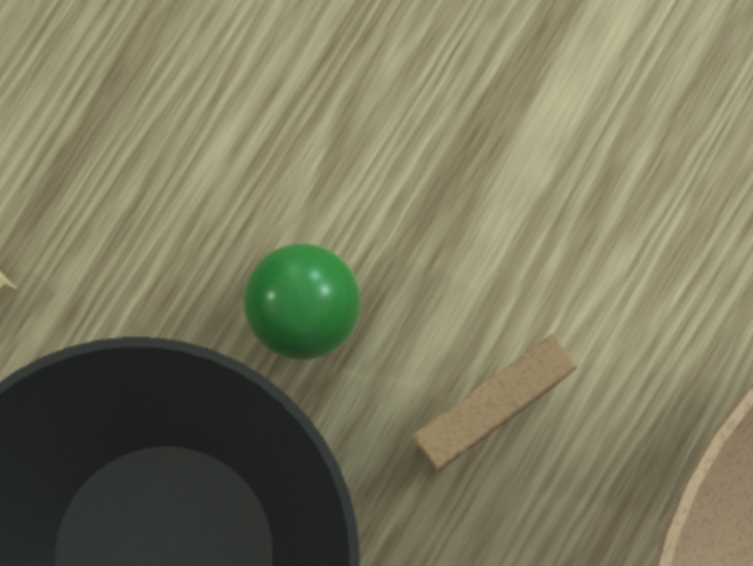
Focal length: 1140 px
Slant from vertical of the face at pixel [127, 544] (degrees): 90
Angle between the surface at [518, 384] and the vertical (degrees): 90
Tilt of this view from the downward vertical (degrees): 10
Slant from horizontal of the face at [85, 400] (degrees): 54
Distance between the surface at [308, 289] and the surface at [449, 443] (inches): 3
